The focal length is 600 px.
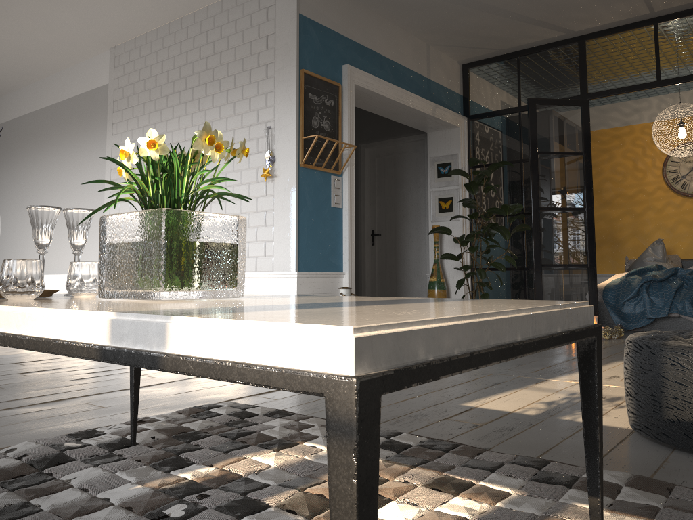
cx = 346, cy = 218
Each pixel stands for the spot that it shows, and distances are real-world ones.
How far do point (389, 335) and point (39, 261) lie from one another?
38.0 inches

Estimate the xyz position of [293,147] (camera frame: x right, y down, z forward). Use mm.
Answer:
(-408, -546, 4598)

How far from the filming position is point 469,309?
2.71 feet

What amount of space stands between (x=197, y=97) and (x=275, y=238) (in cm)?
166

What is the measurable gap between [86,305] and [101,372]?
2.85 metres

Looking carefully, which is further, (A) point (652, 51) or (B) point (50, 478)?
(A) point (652, 51)

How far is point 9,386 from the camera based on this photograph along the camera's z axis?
122 inches

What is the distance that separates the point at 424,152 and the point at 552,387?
185 inches

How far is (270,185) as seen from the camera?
4721 mm

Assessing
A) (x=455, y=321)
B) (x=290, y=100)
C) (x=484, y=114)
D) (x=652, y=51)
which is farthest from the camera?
(x=484, y=114)

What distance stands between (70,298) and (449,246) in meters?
5.68

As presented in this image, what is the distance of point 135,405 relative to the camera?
1912 mm

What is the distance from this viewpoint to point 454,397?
9.10ft

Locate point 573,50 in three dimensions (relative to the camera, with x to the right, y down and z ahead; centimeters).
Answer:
(233, -173, 614)

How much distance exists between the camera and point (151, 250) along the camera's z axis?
1.12 metres

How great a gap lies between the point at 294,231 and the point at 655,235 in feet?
18.5

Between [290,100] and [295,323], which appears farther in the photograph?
[290,100]

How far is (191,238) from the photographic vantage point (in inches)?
45.5

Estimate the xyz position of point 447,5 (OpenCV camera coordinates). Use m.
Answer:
(0.92, -1.93, 5.42)

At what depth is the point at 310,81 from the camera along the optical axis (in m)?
4.76

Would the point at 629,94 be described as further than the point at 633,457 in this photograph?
Yes

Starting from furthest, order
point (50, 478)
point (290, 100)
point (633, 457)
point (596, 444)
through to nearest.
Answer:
point (290, 100) → point (633, 457) → point (50, 478) → point (596, 444)

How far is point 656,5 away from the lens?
542 centimetres
